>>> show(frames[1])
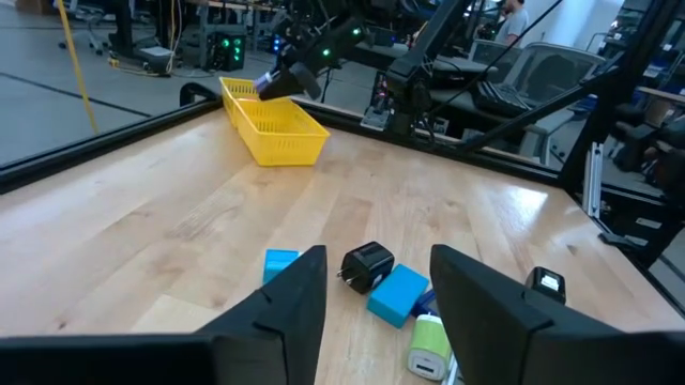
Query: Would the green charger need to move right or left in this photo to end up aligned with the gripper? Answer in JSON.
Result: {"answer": "left"}
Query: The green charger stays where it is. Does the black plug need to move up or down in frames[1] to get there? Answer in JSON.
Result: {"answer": "down"}
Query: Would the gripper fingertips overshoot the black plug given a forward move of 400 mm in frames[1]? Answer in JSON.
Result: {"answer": true}
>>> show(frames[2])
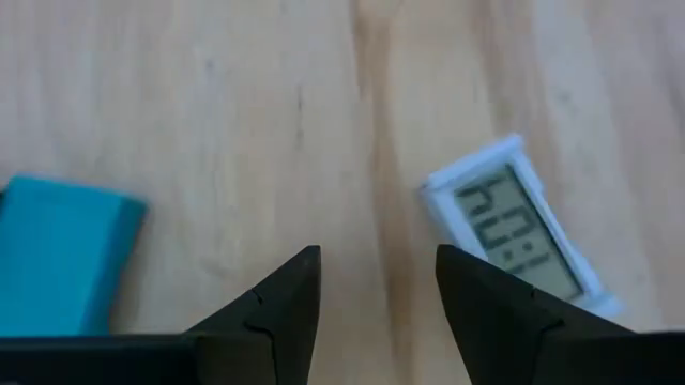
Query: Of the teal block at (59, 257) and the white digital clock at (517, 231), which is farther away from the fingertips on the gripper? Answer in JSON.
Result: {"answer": "teal block"}
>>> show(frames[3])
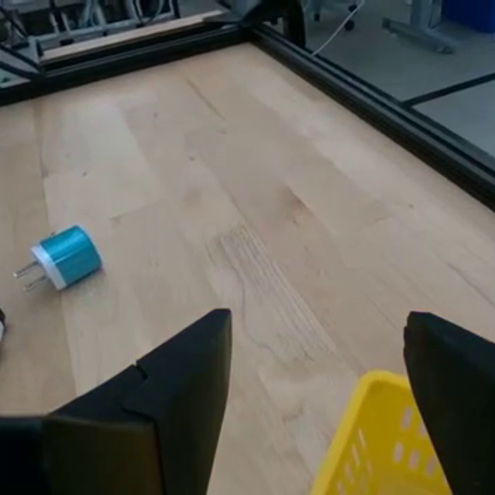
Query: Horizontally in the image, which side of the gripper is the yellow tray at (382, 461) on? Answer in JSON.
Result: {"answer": "right"}
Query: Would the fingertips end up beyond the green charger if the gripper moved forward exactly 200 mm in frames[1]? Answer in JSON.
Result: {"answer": true}
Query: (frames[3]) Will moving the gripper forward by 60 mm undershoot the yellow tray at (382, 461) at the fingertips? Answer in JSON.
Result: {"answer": false}
